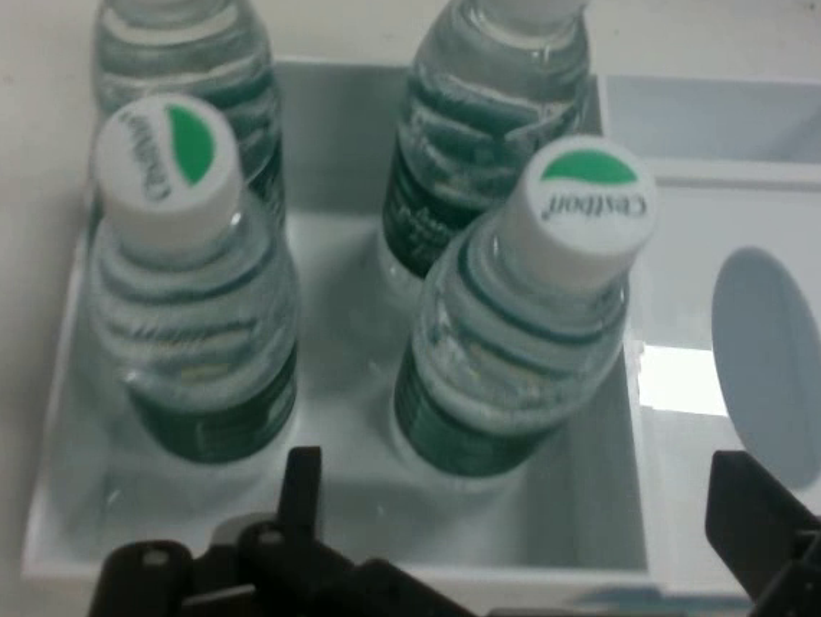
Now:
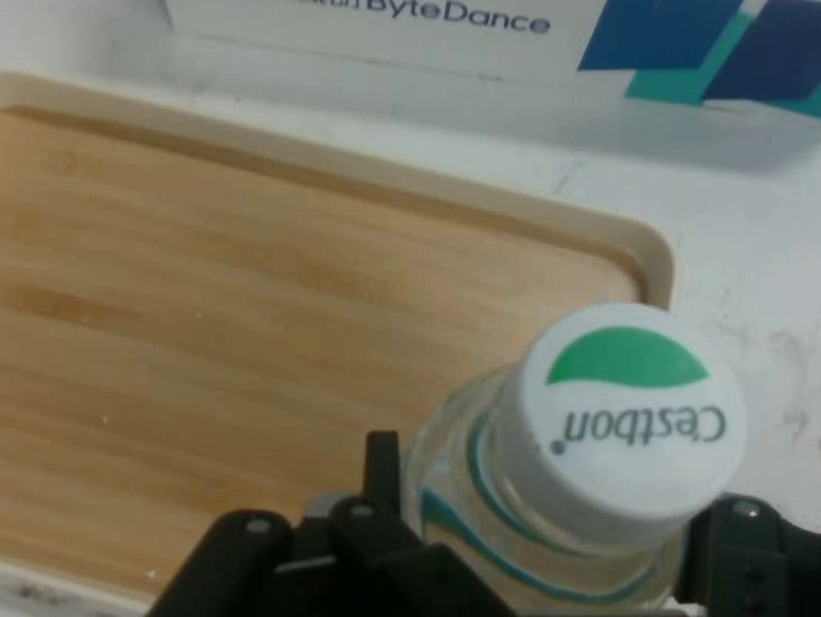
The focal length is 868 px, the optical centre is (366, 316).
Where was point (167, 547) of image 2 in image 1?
out of view
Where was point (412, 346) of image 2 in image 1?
out of view
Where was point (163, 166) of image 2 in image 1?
out of view
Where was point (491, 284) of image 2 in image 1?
out of view
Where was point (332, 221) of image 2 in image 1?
out of view
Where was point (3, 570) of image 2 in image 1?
out of view
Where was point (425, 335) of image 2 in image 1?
out of view
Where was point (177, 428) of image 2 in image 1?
out of view
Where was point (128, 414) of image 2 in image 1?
out of view
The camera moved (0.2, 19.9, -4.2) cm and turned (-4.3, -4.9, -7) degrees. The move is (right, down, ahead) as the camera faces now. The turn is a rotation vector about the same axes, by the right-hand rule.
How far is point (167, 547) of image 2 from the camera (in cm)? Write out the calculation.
Match in image 1: out of view, so can't triangulate
Depth by eye ~ 32.0 cm
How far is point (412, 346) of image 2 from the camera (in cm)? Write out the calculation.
Match in image 1: out of view, so can't triangulate
Depth by eye ~ 34.6 cm
